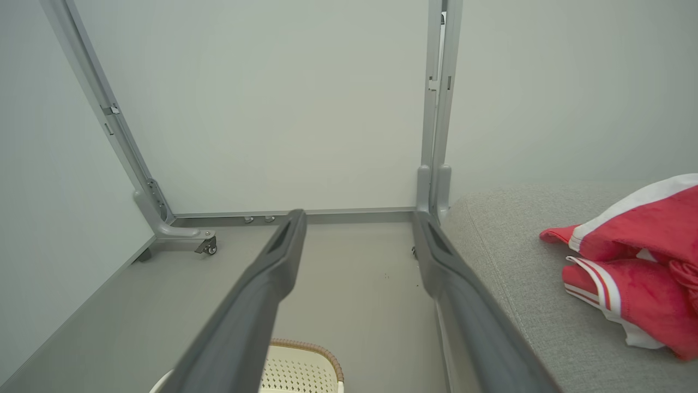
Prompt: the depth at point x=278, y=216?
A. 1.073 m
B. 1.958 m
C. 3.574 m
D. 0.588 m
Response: A.

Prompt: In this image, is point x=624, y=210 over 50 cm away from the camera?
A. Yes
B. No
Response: B.

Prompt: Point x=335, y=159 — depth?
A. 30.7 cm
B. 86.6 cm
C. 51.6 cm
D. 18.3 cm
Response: B.

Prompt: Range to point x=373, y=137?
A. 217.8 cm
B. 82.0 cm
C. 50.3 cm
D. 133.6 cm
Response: B.

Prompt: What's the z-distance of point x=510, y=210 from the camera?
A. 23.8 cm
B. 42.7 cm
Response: B.

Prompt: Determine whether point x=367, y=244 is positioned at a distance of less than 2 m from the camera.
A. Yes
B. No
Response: A.

